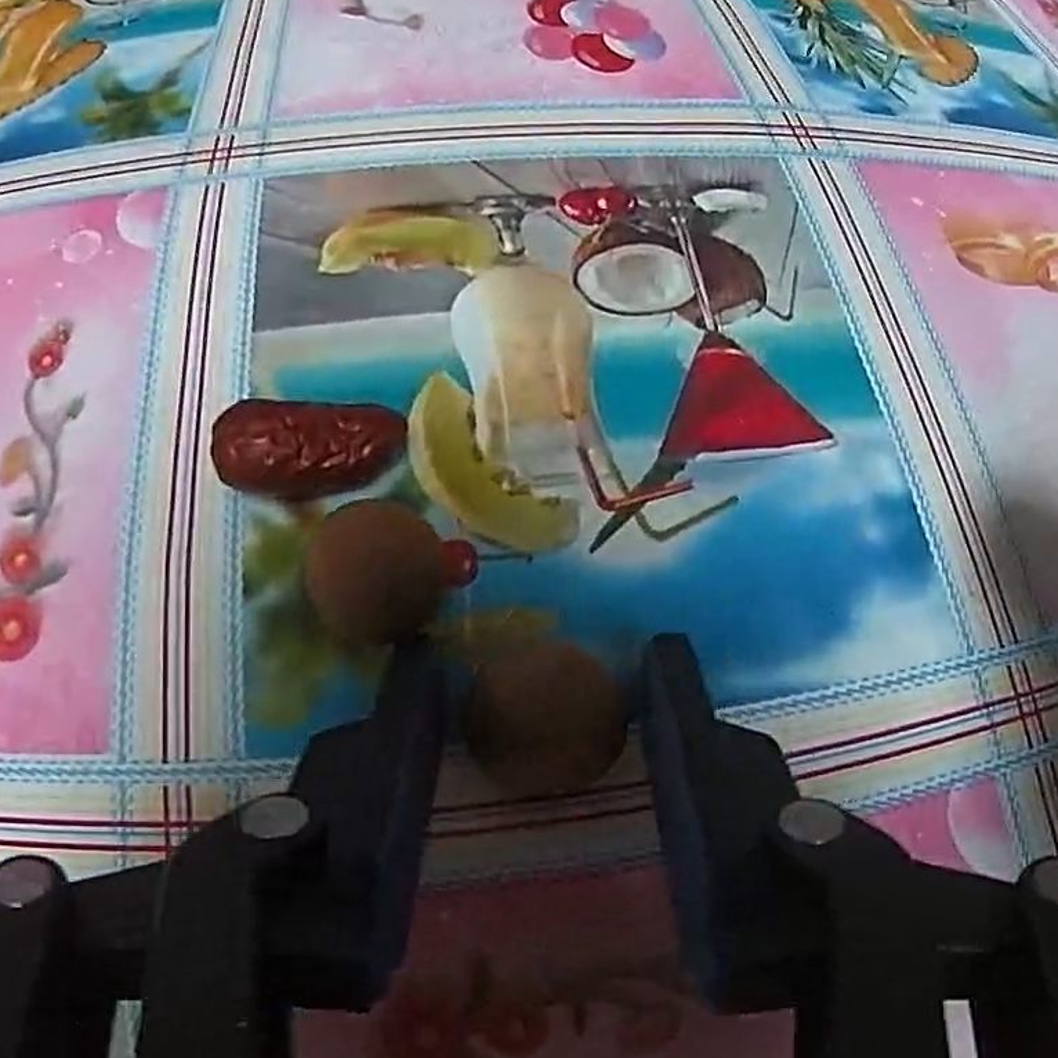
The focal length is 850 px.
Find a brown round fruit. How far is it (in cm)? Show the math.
Position in the image: (373, 571)
Edge pixels: (375, 500), (375, 644)
Size in pixels = 644 − 500 = 144 px
Real size ≈ 2.1 cm
Distance from the camera = focal length × real size ÷ size in pixels = 850 × 2.1 ÷ 144 = 12.4 cm
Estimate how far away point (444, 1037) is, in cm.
9.9
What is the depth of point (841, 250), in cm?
18.5
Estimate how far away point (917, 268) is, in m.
0.185
